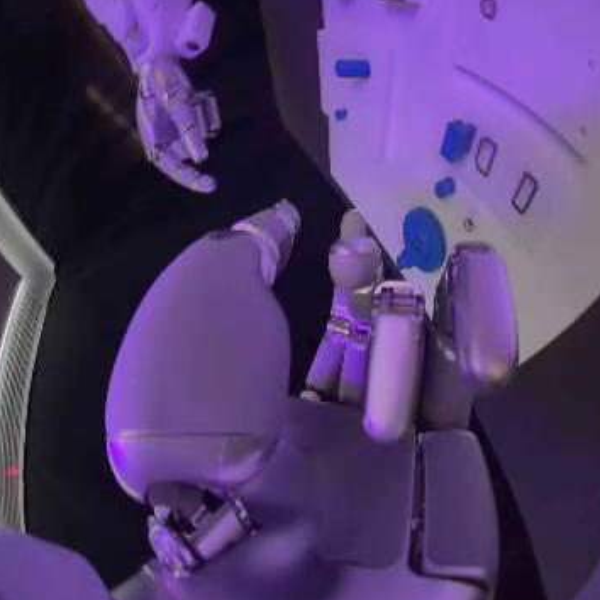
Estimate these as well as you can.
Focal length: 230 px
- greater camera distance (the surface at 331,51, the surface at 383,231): surface at 383,231
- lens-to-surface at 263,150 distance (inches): 32
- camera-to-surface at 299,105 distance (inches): 16
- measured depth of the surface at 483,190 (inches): 5
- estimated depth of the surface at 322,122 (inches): 13
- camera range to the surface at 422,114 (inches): 6
